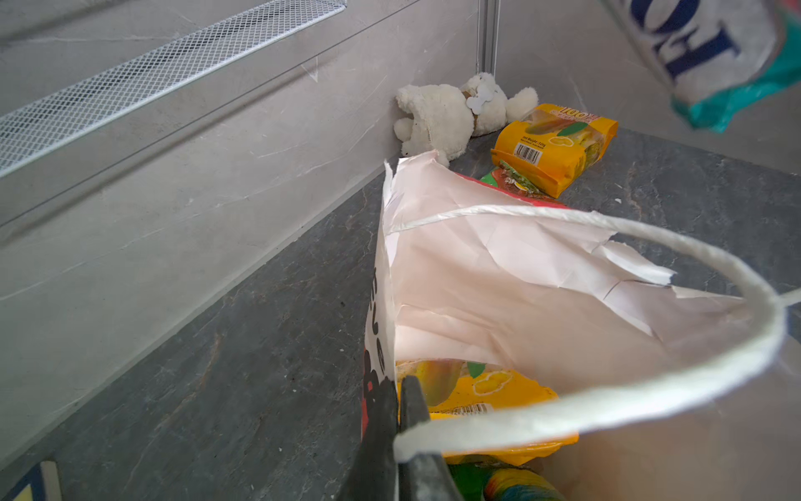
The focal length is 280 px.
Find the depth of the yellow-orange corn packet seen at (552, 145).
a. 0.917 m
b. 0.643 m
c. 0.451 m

c. 0.451 m

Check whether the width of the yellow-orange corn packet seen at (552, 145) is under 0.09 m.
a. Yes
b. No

b. No

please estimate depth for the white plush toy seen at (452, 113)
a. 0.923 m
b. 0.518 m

b. 0.518 m

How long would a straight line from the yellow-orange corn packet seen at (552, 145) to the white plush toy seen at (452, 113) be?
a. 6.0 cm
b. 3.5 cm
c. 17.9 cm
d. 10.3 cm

c. 17.9 cm

